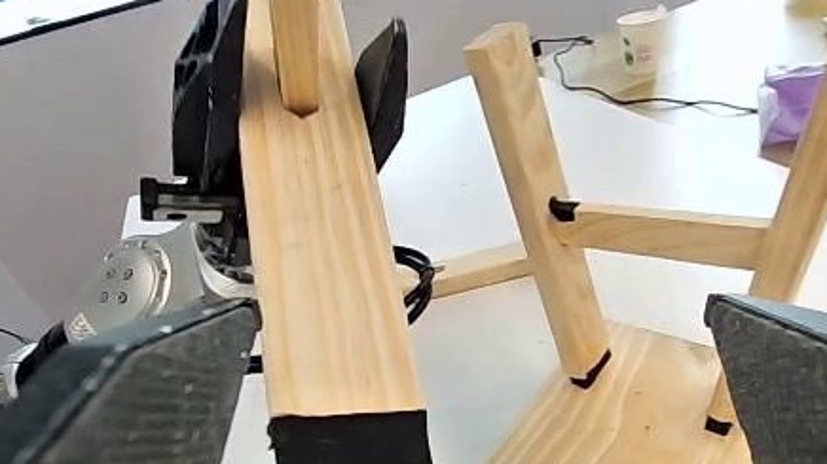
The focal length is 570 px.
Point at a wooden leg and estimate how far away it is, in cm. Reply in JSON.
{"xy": [503, 67], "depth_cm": 29.0}
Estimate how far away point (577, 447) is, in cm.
34.4
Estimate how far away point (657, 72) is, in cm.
92.4
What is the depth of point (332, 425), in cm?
12.9
